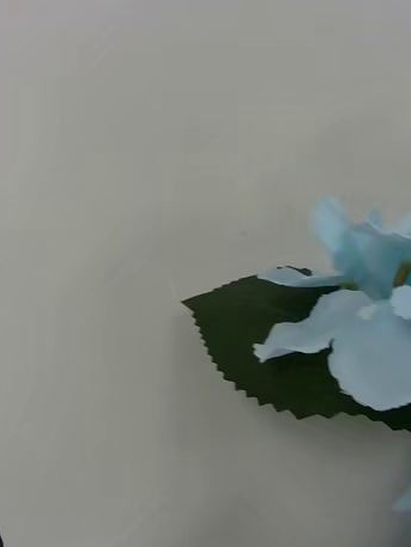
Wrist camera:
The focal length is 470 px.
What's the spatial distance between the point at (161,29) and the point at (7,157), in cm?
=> 9.9 cm
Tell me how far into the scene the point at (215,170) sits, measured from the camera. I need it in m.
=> 0.221 m
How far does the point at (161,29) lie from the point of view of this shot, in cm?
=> 24.3 cm
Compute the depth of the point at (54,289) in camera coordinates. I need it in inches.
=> 8.1 in
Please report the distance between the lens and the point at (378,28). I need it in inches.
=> 9.5 in
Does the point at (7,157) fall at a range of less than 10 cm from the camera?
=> No
